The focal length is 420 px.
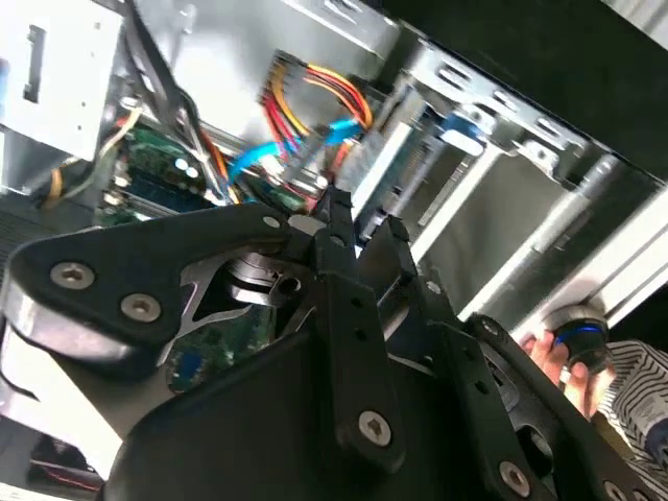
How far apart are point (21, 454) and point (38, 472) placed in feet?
0.071

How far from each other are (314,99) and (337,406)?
0.945 ft

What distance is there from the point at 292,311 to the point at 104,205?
1.005ft

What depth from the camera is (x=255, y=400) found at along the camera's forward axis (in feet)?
0.220

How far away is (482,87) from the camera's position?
15.3cm

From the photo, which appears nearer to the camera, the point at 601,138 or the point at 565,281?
the point at 601,138

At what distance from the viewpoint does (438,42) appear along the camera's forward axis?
13.9 centimetres

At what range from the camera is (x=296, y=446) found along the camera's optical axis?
0.063 meters

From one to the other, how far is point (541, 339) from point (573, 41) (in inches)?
15.02

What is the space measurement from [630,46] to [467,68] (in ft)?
0.181

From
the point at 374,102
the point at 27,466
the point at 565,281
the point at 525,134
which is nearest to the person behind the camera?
the point at 525,134

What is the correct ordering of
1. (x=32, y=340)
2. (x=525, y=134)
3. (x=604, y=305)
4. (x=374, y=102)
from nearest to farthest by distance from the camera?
(x=32, y=340) → (x=525, y=134) → (x=374, y=102) → (x=604, y=305)

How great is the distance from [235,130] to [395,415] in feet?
0.990

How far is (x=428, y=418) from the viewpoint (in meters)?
0.079

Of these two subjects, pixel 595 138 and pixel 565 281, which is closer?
pixel 595 138

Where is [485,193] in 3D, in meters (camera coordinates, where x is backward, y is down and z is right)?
(-0.283, -0.038, 0.105)

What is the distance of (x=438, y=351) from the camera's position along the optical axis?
0.307 ft

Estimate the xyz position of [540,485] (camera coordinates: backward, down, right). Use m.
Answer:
(-0.069, 0.040, 0.035)

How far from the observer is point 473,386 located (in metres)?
0.083

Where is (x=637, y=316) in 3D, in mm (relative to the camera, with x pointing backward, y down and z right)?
(-730, 122, 545)

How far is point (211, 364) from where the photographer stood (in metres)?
0.457

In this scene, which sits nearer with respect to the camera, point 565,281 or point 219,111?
point 565,281

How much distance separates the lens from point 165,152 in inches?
12.63
